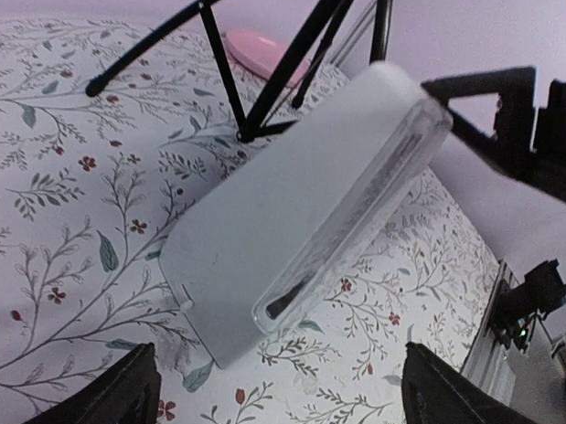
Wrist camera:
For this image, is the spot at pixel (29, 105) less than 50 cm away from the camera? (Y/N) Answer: Y
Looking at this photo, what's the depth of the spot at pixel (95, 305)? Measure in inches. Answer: around 7.0 in
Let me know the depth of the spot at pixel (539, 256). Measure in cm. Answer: around 58.1 cm
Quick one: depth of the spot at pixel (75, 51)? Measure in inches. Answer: around 12.3 in
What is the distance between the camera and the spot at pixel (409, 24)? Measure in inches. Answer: around 27.5 in
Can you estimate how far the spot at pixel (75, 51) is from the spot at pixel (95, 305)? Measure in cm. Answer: around 34.0 cm
